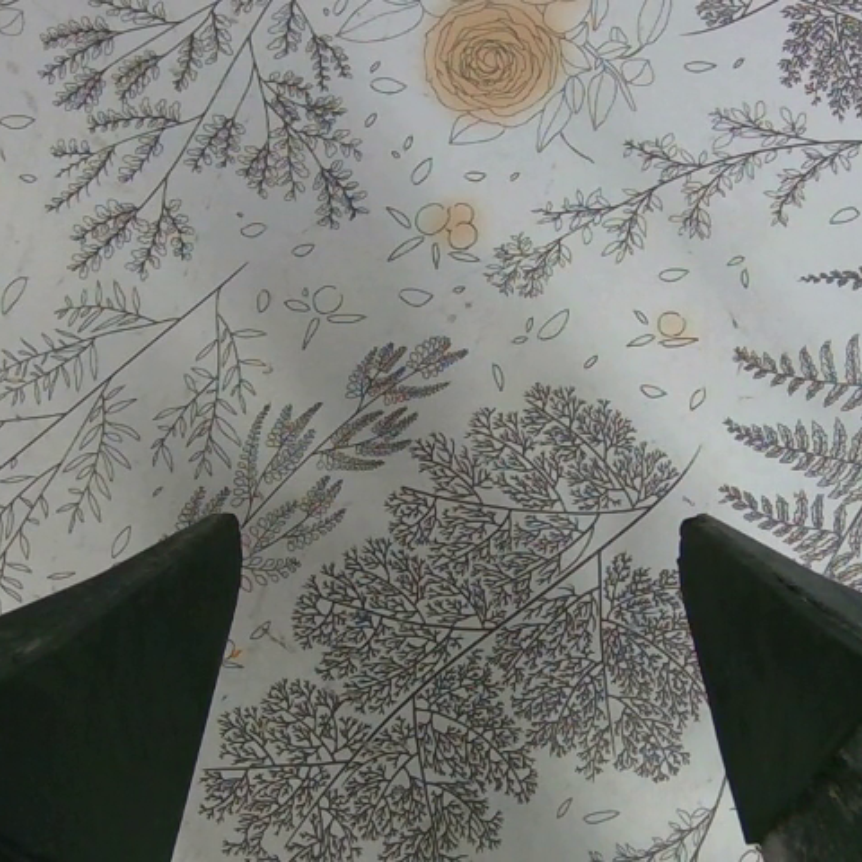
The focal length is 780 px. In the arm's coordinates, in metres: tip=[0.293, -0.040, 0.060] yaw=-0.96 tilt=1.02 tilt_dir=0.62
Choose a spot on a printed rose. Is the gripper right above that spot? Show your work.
Printed rose: at (494, 45)
Going straight down, the gripper lands at: (461, 535)
Gap right in the picture ≈ 0.008 m
Gap up in the picture ≈ 0.139 m
Picture right, in the arm's axes = (cos(yaw), sin(yaw)) = (cos(-0.96), sin(-0.96)) = (0.574, -0.819)
Picture up, in the arm's axes = (-sin(yaw), cos(yaw)) = (0.819, 0.574)
Move = gap right × picture right + gap up × picture up = 0.008 × (0.574, -0.819) + 0.139 × (0.819, 0.574) = (0.118, 0.073) m
Target = tip + move = (0.293, -0.040) + (0.118, 0.073) = (0.411, 0.033) m
Distance to move = √(0.118² + 0.073²) = 0.139 m
Lined up (within 0.02 m)? 0.139 ≥ 0.02, so no
